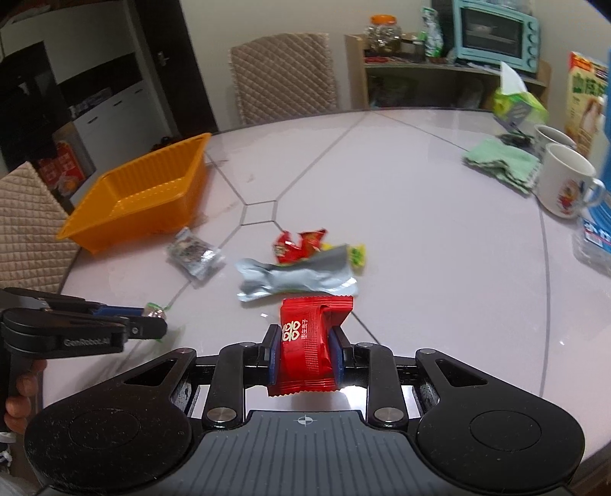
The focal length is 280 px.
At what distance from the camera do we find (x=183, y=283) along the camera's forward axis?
12.58 inches

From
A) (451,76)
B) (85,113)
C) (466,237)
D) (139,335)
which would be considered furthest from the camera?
(85,113)

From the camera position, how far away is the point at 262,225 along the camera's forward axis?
1.197 ft

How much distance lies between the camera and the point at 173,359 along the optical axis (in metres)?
0.08

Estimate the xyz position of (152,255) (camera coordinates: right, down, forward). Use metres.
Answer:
(-0.218, -0.011, 0.366)

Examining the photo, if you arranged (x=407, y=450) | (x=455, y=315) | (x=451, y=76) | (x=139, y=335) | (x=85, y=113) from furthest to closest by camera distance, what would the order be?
(x=85, y=113)
(x=451, y=76)
(x=455, y=315)
(x=139, y=335)
(x=407, y=450)

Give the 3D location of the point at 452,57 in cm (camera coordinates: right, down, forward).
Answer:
(61.3, -86.4, 83.9)

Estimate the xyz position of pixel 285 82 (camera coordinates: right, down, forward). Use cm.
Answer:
(-8.8, -77.4, 104.4)

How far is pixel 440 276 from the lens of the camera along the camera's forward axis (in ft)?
0.88

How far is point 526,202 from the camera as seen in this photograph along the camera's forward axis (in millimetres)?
320

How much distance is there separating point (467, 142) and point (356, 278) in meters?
0.40

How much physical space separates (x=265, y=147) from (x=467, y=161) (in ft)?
1.24

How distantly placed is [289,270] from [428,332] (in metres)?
0.14

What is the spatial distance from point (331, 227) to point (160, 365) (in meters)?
0.28

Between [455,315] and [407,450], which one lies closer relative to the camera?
[407,450]

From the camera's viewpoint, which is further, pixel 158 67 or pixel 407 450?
pixel 158 67

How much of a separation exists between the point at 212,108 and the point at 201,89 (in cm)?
169.9

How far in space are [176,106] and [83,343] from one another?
11.247 ft

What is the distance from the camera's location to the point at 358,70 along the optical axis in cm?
91.5

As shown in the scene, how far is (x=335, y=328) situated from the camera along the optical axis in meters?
0.13

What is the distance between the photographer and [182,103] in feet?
8.69

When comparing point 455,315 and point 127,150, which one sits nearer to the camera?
point 455,315

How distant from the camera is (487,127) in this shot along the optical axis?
498 millimetres
